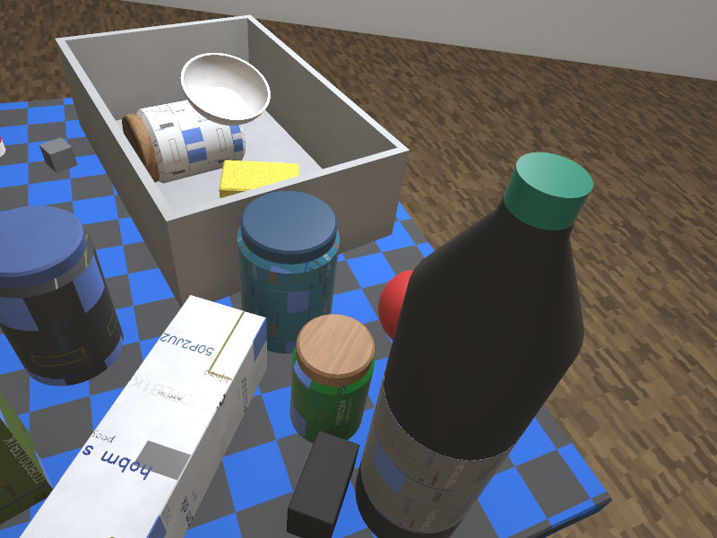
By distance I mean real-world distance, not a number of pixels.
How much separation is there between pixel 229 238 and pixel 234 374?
147 millimetres

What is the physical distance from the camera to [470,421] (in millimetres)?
257

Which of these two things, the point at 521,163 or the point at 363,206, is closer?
the point at 521,163

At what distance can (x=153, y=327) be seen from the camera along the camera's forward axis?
20.03 inches

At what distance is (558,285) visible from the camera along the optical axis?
22.1 centimetres

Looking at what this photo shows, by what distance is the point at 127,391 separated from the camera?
378mm

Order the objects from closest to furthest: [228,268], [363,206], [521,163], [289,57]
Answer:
1. [521,163]
2. [228,268]
3. [363,206]
4. [289,57]

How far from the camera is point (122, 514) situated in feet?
1.05

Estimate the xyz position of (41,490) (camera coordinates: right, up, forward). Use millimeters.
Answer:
(-229, -160, 382)

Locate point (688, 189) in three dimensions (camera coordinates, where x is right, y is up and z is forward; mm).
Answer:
(1480, 356, 2366)

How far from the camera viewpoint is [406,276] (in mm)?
499

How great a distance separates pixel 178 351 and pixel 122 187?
0.888 feet

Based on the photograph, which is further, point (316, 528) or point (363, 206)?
point (363, 206)

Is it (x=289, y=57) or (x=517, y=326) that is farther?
(x=289, y=57)

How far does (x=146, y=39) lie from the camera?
696 mm

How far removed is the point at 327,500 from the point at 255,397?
132 millimetres

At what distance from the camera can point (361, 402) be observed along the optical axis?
0.41 meters

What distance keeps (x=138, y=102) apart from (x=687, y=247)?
2.08m

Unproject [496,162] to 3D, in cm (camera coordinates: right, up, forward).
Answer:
(61.4, 47.1, 234.1)

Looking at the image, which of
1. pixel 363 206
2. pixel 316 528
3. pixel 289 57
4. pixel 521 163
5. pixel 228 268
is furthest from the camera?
pixel 289 57

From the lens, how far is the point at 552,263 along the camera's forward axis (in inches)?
8.48

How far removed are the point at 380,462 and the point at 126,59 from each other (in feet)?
2.06

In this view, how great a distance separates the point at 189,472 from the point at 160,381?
0.230ft
